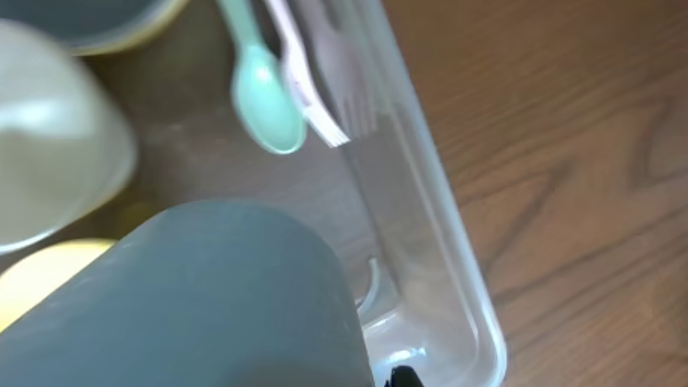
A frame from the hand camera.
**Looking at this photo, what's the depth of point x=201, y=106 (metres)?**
0.260 m

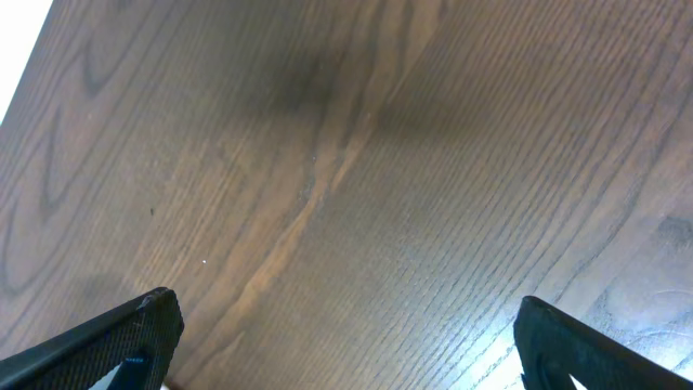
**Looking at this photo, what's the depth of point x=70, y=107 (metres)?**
0.359 m

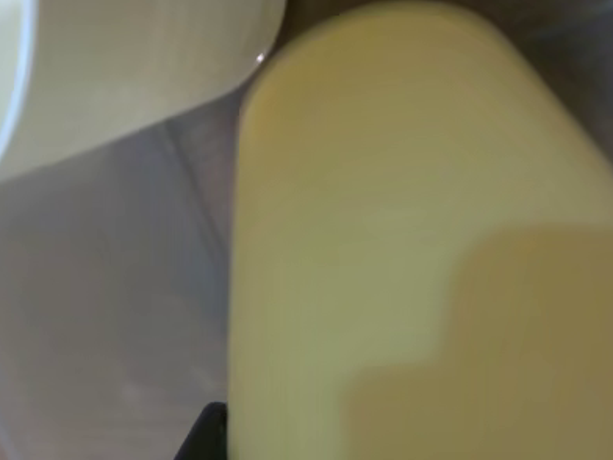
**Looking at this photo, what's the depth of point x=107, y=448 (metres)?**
0.223 m

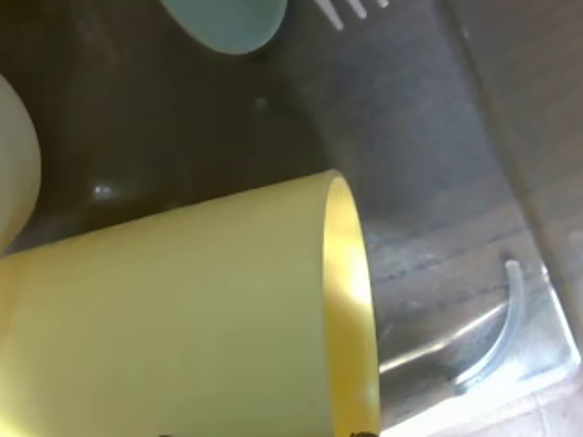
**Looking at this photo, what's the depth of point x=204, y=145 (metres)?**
0.153 m

